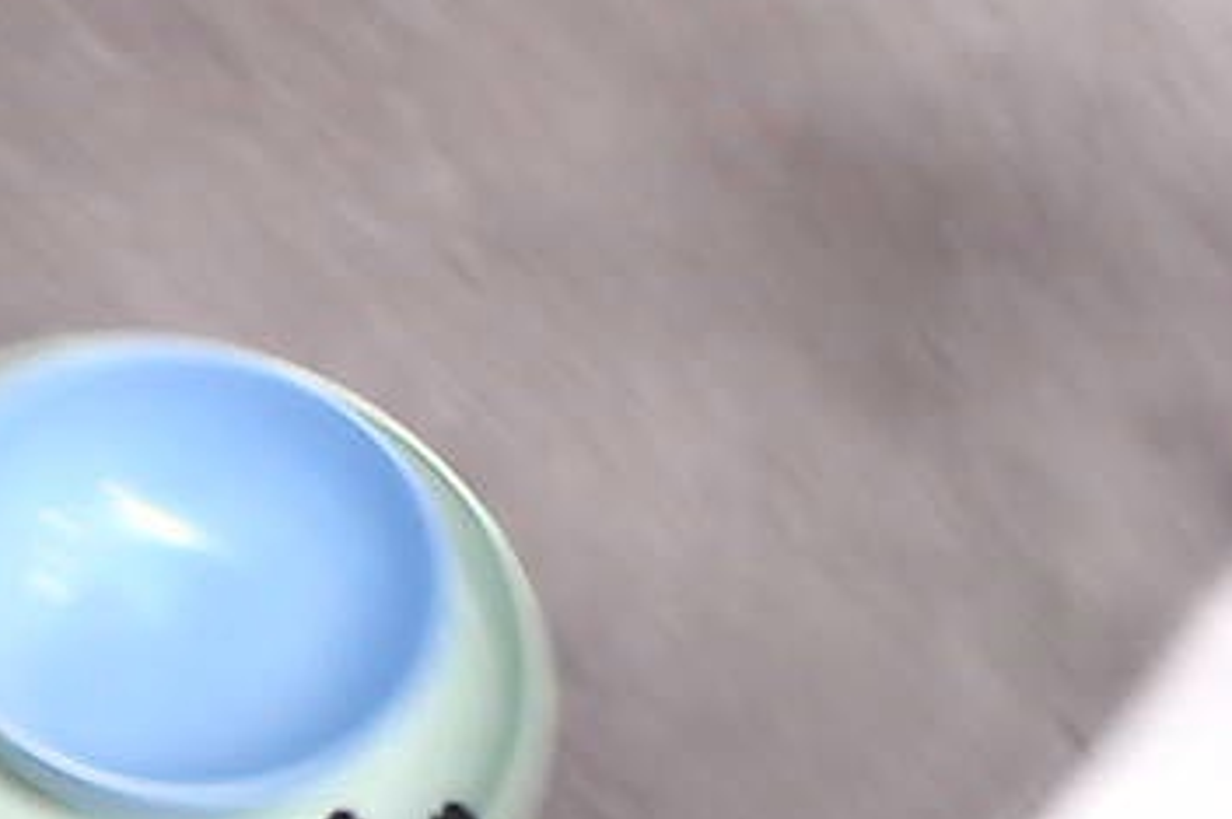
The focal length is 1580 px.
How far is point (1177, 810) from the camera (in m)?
0.490
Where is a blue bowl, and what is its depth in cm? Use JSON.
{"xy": [169, 568], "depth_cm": 45.2}
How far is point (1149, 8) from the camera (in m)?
0.806
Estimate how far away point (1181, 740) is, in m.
0.508
